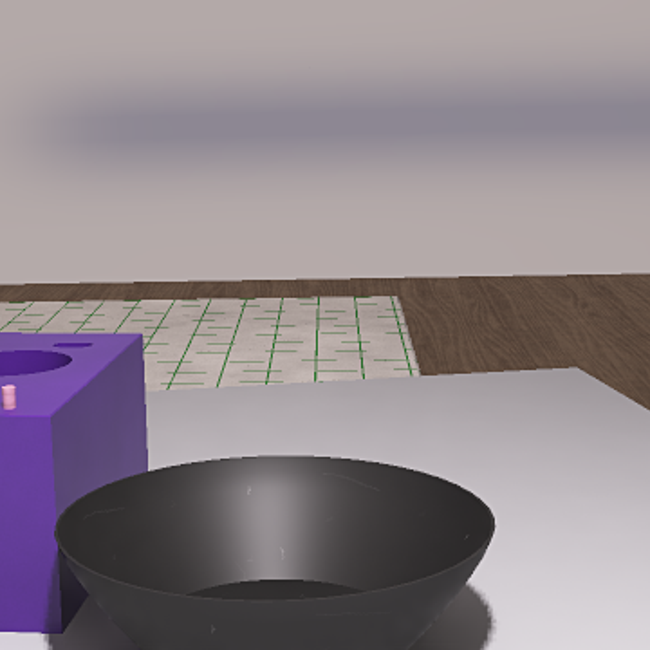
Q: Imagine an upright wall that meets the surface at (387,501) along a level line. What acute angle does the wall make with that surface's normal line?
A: ~59 deg
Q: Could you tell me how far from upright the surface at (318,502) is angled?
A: ~33 deg
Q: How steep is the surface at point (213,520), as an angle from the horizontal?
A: ~55 deg
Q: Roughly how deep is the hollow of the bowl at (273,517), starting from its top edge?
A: ~3.7 centimetres
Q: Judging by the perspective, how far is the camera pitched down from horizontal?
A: ~11 deg
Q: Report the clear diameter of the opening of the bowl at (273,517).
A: ~13.5 centimetres
